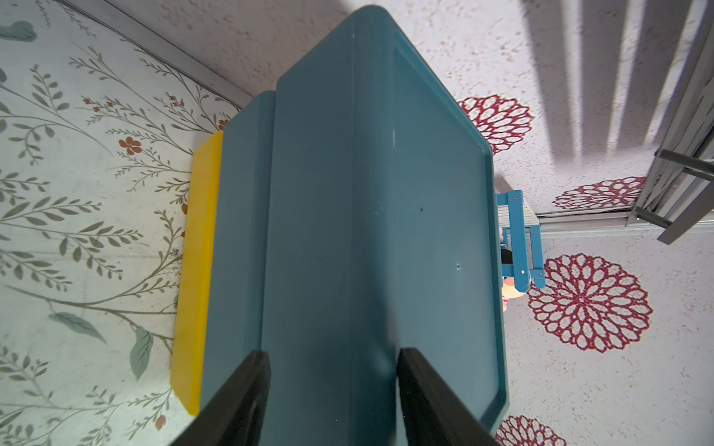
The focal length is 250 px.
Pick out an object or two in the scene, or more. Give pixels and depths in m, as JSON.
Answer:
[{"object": "yellow panel", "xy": [197, 270], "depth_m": 0.188}]

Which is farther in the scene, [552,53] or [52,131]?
[552,53]

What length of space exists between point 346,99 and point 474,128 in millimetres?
136

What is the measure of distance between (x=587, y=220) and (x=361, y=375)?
826 millimetres

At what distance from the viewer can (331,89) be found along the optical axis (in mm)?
110

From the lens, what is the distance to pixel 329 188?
0.103m

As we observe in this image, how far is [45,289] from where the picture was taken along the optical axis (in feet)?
0.567

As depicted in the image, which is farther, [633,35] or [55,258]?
[633,35]

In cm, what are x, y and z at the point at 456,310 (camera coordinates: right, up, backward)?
(7.1, -5.1, -15.0)

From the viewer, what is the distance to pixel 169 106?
237mm

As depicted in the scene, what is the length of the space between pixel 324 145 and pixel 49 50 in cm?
23.8

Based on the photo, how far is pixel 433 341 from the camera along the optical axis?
126 mm

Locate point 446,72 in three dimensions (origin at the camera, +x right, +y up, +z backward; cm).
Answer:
(12.3, 16.0, -28.6)

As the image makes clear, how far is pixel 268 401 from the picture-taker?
4.17 inches

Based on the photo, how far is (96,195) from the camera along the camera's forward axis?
195 millimetres

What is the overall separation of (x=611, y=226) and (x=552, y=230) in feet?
0.356

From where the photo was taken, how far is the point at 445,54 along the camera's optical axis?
26.5 centimetres

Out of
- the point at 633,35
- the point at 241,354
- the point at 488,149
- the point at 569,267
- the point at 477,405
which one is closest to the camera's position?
the point at 241,354
